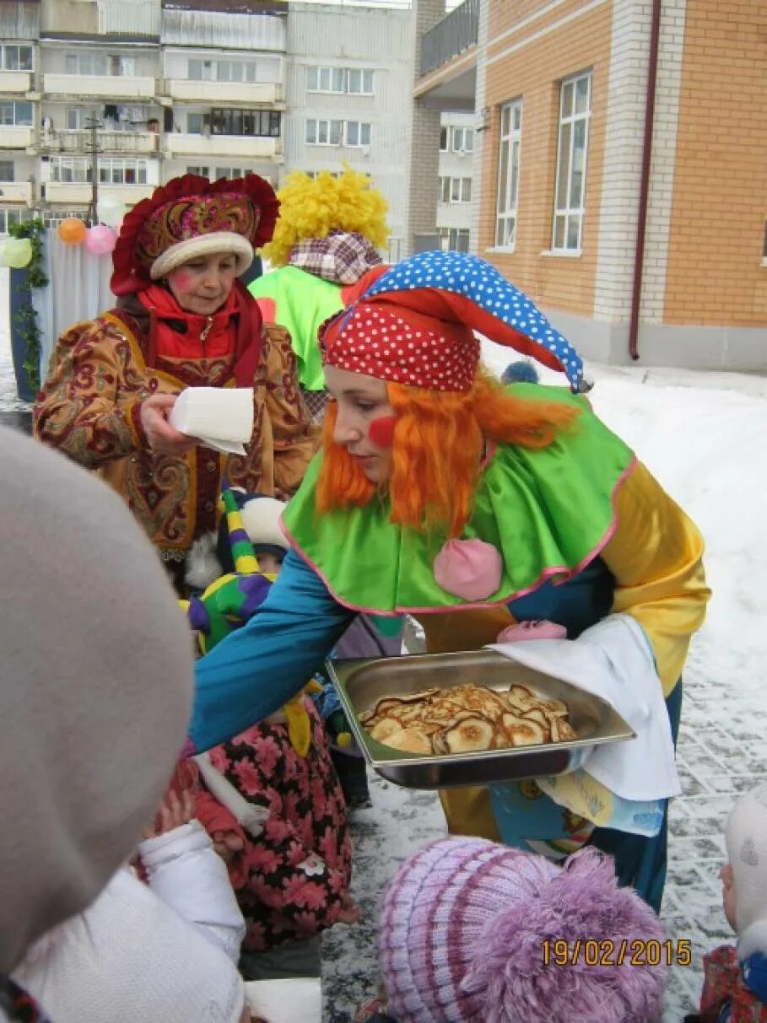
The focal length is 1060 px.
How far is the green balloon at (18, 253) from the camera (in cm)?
1037.5
